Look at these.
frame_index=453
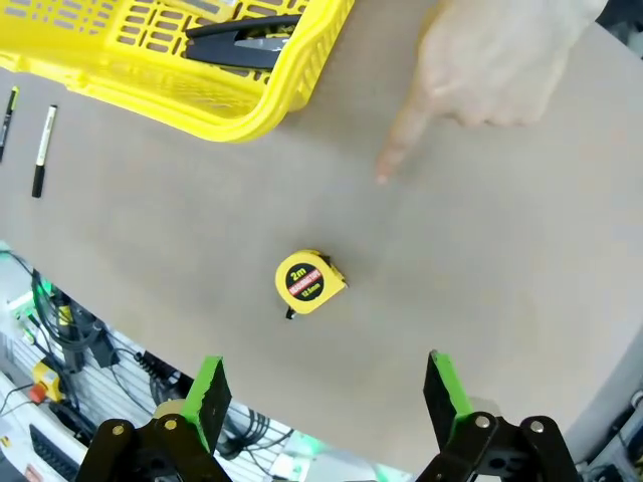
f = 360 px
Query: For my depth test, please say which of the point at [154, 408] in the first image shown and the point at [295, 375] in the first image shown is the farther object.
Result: the point at [154, 408] in the first image shown
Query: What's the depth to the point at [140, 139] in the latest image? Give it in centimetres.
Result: 37.2 centimeters
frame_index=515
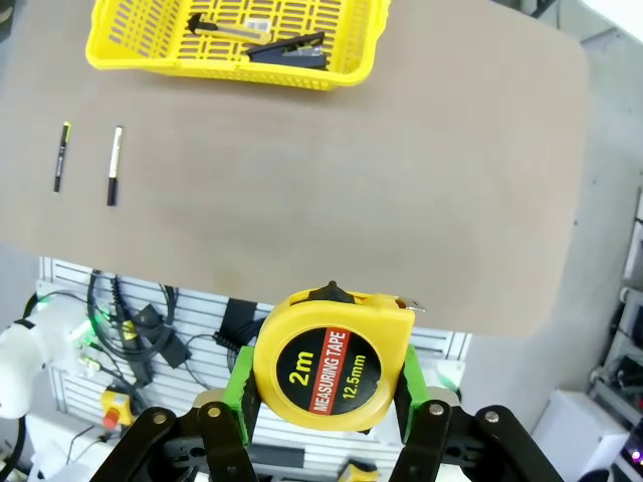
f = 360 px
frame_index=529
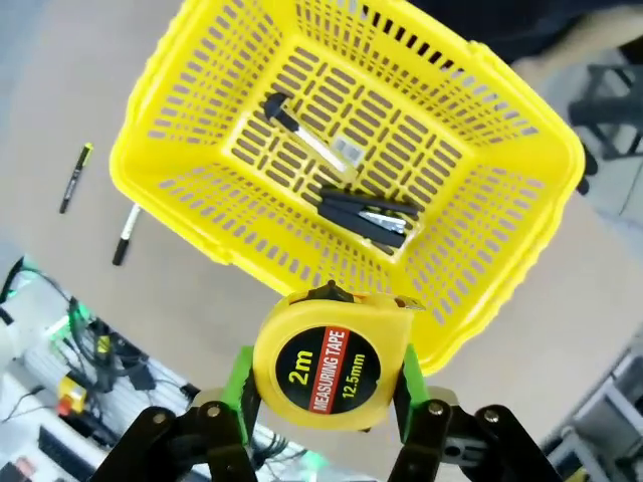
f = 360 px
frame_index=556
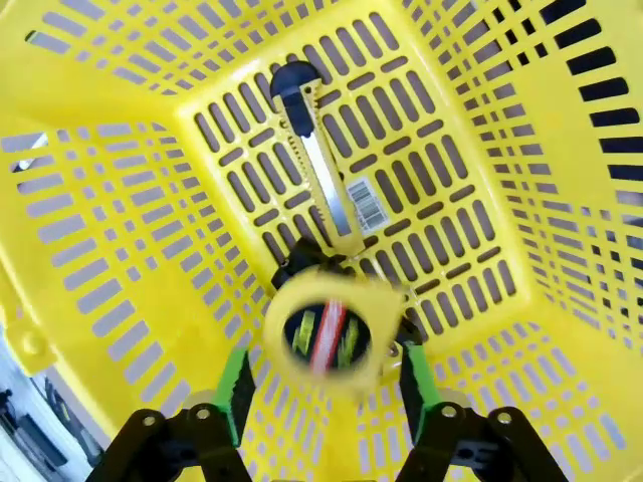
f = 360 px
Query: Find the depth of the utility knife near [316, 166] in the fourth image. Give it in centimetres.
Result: 25.4 centimeters
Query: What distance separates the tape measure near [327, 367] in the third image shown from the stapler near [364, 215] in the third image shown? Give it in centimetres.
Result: 32.8 centimeters
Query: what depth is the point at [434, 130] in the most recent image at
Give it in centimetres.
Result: 24.8 centimeters
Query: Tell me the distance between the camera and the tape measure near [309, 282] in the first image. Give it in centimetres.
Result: 35.5 centimeters
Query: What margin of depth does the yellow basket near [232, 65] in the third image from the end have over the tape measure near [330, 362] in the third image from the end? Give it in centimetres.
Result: 22.3 centimeters
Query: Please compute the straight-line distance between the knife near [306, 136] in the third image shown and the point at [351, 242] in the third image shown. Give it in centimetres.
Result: 14.4 centimeters
